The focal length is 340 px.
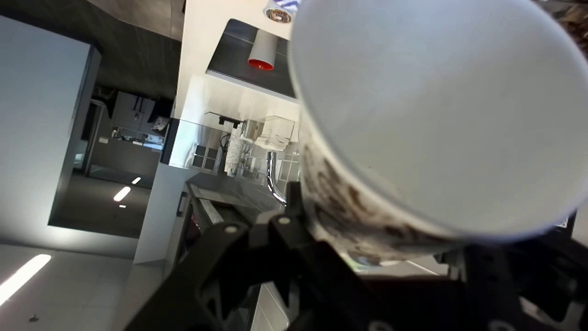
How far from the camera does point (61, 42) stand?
357.5cm

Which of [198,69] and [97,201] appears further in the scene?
[97,201]

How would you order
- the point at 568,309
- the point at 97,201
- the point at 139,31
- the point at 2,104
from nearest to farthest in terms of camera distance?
the point at 568,309 < the point at 139,31 < the point at 2,104 < the point at 97,201

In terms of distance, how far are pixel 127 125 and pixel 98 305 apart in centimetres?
281.4

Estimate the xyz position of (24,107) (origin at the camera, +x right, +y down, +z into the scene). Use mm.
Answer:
(-2833, -619, 3505)

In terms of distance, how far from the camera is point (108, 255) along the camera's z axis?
13.096 ft

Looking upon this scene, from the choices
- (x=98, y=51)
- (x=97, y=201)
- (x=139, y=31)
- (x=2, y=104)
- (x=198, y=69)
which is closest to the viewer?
(x=198, y=69)

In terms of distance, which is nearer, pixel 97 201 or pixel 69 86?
pixel 69 86

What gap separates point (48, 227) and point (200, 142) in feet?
6.69

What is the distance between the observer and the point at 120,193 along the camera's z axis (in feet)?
15.49

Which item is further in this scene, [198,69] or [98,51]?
[98,51]

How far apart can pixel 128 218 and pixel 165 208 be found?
1164 mm

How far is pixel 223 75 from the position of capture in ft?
3.66

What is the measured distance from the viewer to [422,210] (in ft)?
0.29

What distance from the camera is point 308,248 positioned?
9.9cm

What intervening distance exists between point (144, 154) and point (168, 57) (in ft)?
7.19

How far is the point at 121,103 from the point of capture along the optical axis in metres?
5.03

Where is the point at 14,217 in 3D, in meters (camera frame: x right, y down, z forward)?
(-2.998, 0.533, 3.577)

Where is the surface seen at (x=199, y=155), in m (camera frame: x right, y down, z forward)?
(-0.966, -0.112, 3.349)

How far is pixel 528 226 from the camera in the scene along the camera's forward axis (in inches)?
3.38

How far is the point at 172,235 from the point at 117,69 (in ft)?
7.61

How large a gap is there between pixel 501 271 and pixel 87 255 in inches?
176.84

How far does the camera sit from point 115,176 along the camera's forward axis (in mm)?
5059
